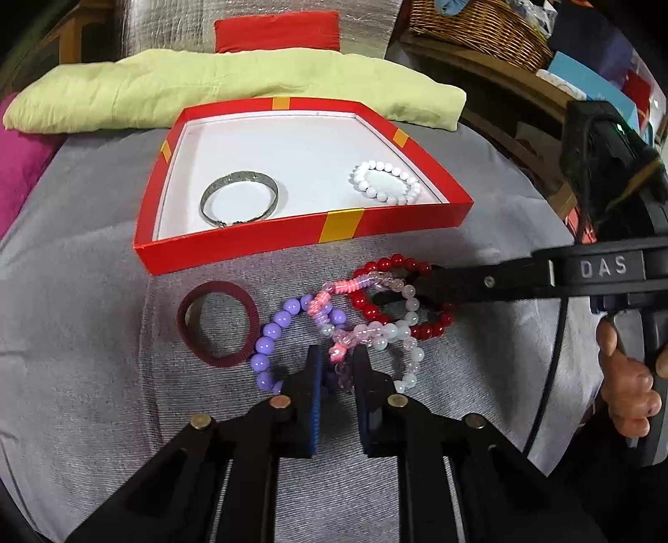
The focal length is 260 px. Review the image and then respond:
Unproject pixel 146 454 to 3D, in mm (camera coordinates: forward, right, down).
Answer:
(82, -94, 85)

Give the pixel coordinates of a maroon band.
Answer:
(216,323)

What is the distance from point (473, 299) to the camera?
12.0 centimetres

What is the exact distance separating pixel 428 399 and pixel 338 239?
0.120 m

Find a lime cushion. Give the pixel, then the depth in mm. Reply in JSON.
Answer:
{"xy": [229, 83], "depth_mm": 253}

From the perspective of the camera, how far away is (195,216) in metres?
0.170

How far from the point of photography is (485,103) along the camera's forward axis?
0.664 metres

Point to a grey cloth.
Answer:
(104, 397)

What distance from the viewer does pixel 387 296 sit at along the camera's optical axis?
155 mm

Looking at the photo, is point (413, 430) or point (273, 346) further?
point (273, 346)

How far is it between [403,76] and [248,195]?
420 millimetres

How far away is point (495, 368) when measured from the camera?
14.3 centimetres

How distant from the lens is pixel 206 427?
6.1 centimetres

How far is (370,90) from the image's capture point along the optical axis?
1.103 ft

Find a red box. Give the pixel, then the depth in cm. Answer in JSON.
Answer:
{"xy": [250, 251], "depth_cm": 15.8}

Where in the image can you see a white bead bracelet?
(386,183)

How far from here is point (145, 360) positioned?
0.109 metres

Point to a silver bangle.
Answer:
(239, 197)

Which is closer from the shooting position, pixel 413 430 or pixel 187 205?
pixel 413 430

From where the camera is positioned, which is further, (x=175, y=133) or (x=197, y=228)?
(x=175, y=133)

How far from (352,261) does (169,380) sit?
0.134 m

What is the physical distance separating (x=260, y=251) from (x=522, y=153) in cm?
85.4

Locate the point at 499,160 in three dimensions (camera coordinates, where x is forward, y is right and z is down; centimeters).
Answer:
(41.7, 35.8, -27.2)
